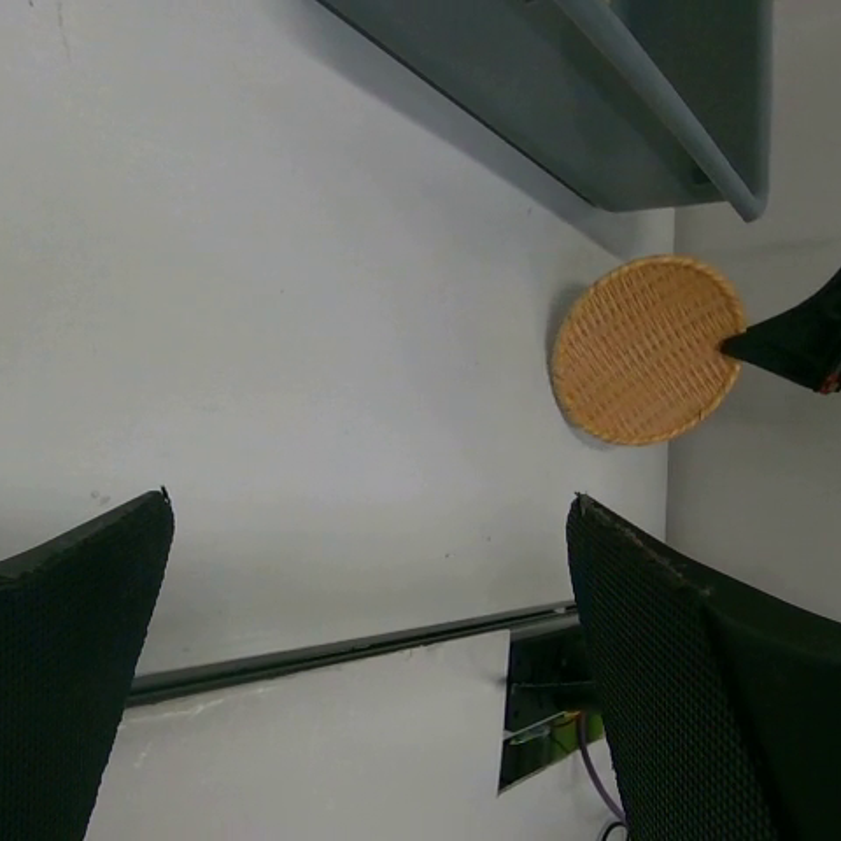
* **the plastic bin located at (635, 97) distance to camera (millimeters):** 451
* **lateral correction for the plastic bin located at (635, 97) (millimeters; use signs: + is right):** 163
